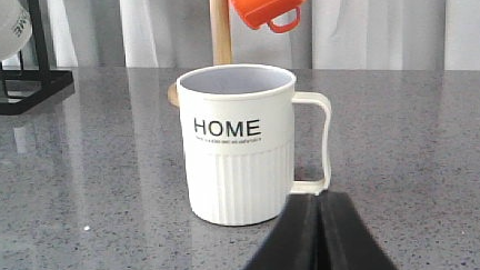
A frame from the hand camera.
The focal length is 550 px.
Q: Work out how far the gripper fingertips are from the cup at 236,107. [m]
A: 0.238
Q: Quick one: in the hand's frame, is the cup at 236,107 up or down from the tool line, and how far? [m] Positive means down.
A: 0.055
